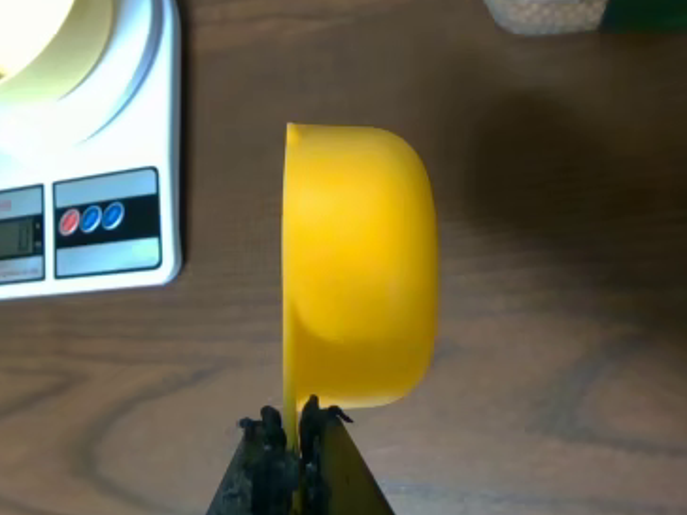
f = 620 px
Question: With the least rotation, the arm should get the scale at 63,174 off the edge of the image. Should the camera yaw left or right?
Answer: right

Question: Is a left pan the correct fix for the scale at 63,174 being off-centre?
Answer: yes

